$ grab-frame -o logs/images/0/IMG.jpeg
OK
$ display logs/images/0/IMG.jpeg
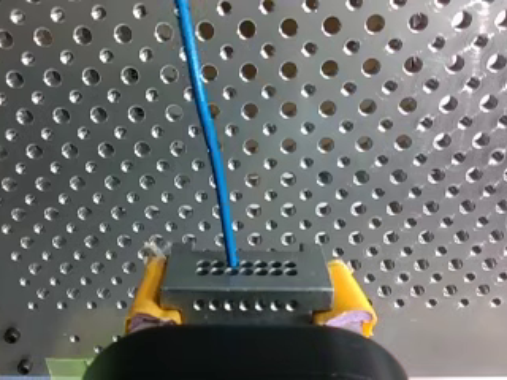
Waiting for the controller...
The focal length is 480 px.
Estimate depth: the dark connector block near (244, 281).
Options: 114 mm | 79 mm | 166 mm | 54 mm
114 mm
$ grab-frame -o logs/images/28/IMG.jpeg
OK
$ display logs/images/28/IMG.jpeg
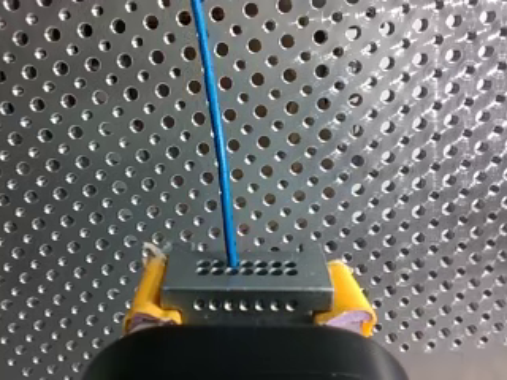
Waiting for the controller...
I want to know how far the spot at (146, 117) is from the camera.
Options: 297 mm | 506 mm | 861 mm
297 mm
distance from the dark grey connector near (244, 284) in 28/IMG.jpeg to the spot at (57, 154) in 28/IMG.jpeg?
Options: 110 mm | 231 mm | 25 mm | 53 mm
231 mm
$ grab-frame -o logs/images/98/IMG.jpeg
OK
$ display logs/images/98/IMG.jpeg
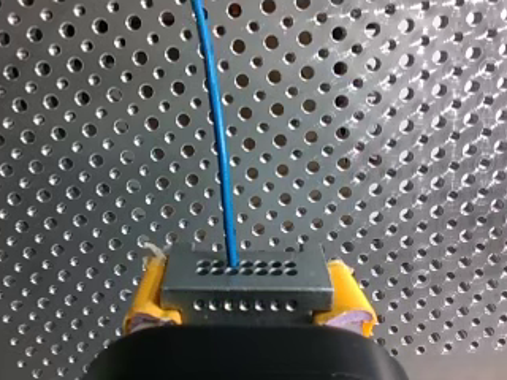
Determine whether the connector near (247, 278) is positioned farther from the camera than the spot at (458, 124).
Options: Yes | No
No
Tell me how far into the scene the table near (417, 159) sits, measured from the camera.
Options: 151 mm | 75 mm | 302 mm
302 mm
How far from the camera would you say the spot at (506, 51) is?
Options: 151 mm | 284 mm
284 mm
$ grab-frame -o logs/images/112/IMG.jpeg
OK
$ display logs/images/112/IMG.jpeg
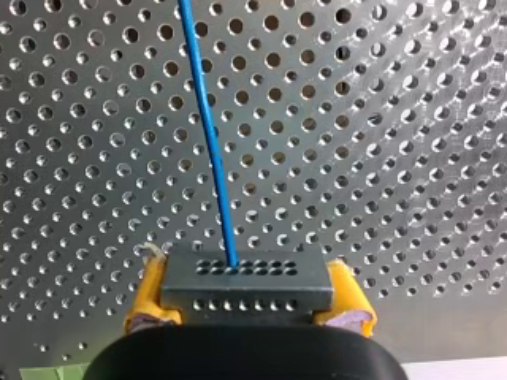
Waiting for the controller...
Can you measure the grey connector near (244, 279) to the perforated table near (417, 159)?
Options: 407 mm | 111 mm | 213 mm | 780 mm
213 mm
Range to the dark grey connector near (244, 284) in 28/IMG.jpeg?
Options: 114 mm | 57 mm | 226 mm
114 mm
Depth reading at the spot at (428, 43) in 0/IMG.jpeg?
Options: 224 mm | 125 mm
224 mm
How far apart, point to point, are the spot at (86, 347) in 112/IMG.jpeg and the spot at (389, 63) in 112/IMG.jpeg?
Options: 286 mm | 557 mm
286 mm
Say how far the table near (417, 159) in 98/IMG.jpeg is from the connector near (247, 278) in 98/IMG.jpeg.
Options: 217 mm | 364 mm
217 mm
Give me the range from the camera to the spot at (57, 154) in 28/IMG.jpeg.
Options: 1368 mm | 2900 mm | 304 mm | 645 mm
304 mm
